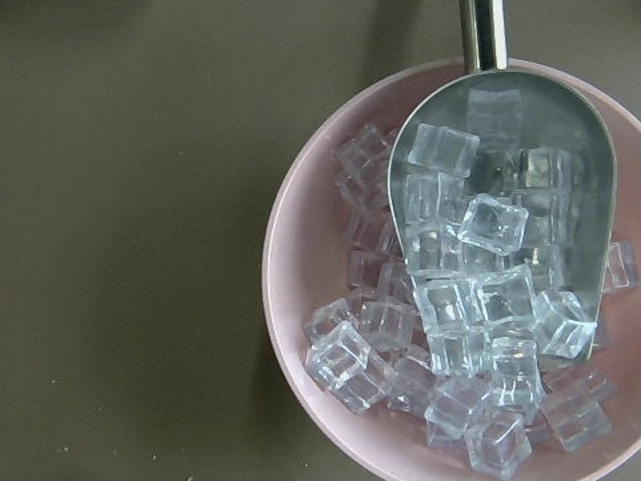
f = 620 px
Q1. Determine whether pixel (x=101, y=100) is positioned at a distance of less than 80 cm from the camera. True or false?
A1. True

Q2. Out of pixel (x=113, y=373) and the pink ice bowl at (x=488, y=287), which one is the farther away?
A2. pixel (x=113, y=373)

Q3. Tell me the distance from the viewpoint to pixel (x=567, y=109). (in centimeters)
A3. 26.3

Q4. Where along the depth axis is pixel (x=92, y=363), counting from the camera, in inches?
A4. 14.4

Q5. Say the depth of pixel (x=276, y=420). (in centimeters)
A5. 36.0

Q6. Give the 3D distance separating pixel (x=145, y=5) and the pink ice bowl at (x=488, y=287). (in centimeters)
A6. 27.2

